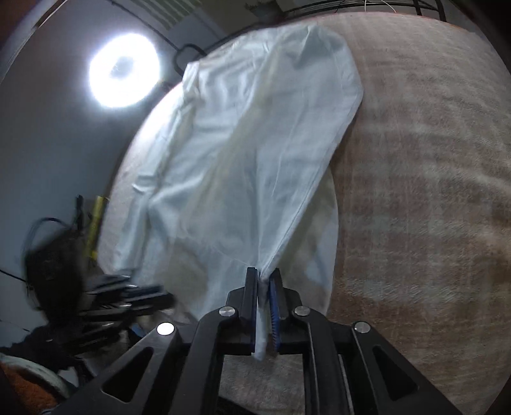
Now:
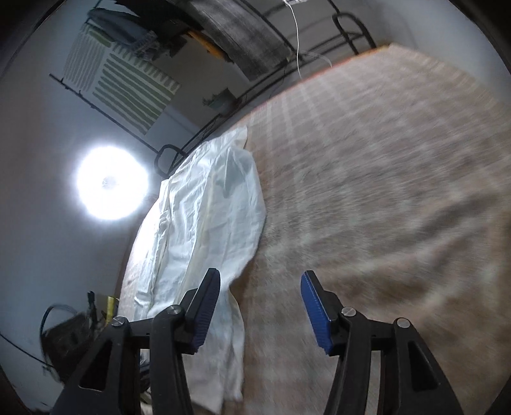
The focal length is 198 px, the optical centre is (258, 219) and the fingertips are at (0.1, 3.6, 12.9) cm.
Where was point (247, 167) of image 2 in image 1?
[337, 45]
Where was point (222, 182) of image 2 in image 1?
[295, 54]
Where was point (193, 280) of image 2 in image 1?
[238, 149]
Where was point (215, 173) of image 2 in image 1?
[281, 47]
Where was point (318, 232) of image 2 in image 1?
[435, 128]
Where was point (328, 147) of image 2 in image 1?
[428, 66]
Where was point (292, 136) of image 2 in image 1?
[383, 43]
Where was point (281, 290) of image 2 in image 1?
[398, 174]
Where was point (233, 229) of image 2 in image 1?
[314, 95]
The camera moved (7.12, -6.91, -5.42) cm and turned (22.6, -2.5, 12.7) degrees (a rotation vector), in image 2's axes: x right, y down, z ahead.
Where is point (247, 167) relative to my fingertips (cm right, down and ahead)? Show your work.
In image 1: (337, 45)
Lens distortion: too large to triangulate
Depth by eye ~ 28.1 cm
Right of the camera ~ -1.6 cm
Down from the camera ~ -7.7 cm
Offset = (right, down, depth) - fingertips = (-1.6, -7.7, 28.1) - (0.1, 3.6, 12.9) = (-1.7, -11.3, 15.2) cm
Between the fingers? no
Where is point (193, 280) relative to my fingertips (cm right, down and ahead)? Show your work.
In image 1: (238, 149)
Lens distortion: too large to triangulate
Depth by eye ~ 23.6 cm
Right of the camera ~ -8.4 cm
Down from the camera ~ 7.8 cm
Offset = (right, down, depth) - fingertips = (-8.4, 7.8, 23.6) - (0.1, 3.6, 12.9) = (-8.5, 4.2, 10.7) cm
Between the fingers? no
